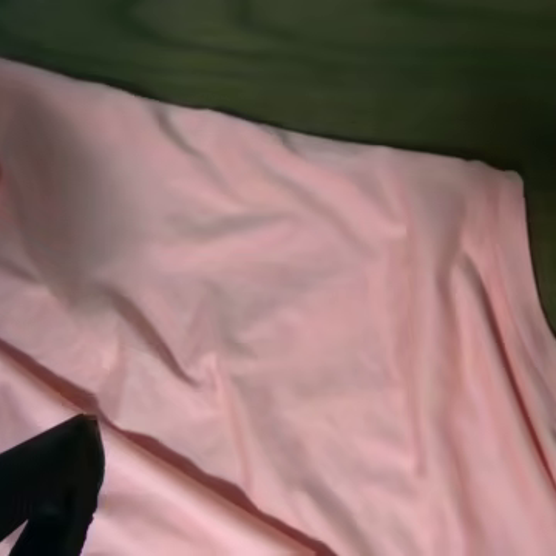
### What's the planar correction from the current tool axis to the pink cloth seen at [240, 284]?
6.5cm left and 5.4cm down

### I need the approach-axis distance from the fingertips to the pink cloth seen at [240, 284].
about 19.0cm

